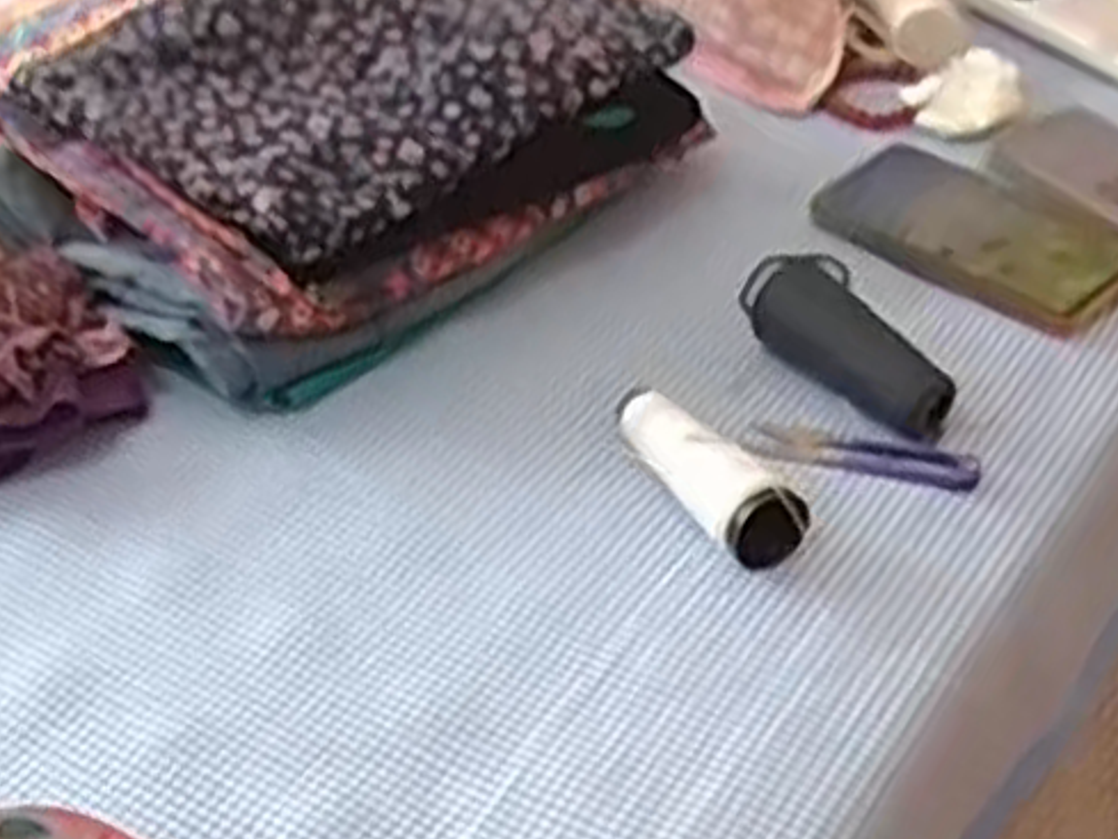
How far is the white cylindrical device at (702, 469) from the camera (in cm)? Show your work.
Endpoints: (622, 399), (794, 554)
True span ≈ 9.7 cm
Apparent span = √((794 - 622)² + (554 - 399)²) = 232 px
Focal length ≈ 1510 px
Distance from the camera = focal length · true span / apparent span = 1510 · 9.7 / 232 = 63.1 cm
